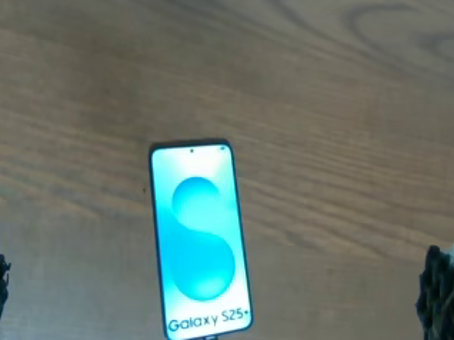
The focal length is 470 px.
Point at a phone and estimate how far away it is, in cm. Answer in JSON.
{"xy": [204, 285], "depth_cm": 38.3}
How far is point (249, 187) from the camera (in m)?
0.425
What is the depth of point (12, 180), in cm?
36.6
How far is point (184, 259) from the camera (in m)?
0.384
